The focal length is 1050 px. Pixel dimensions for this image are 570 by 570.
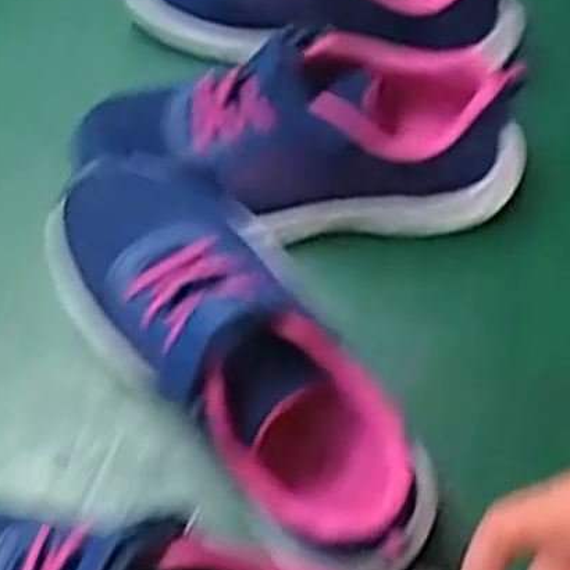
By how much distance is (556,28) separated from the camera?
2.480 feet

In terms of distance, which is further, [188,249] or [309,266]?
[309,266]

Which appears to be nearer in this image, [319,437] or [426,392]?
[319,437]

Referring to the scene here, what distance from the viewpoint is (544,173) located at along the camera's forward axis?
0.620 metres

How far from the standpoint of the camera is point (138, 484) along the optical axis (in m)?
0.520

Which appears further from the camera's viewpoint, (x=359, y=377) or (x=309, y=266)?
(x=309, y=266)

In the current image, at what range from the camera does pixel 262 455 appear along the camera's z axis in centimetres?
45.9

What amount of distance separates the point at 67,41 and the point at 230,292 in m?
0.408

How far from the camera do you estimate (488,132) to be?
1.797ft

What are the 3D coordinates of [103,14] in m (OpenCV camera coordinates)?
(-0.142, -0.213, 0.824)

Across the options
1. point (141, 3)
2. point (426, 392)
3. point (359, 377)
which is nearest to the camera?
point (359, 377)

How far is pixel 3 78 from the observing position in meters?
0.779

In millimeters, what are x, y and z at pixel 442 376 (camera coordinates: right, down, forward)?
(83, 47, 548)

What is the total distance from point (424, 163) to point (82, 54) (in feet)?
1.149

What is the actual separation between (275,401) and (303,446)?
0.93 inches

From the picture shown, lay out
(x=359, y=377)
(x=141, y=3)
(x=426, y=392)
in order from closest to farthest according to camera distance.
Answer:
(x=359, y=377), (x=426, y=392), (x=141, y=3)

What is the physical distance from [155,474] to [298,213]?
0.502ft

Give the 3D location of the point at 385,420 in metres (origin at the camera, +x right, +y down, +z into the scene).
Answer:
(0.044, 0.059, 0.457)

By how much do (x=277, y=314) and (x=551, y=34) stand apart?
0.403 m

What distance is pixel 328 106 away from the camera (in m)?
0.526

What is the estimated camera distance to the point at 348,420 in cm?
46.4

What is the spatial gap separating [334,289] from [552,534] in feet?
0.650

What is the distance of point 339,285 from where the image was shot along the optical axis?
0.554 meters
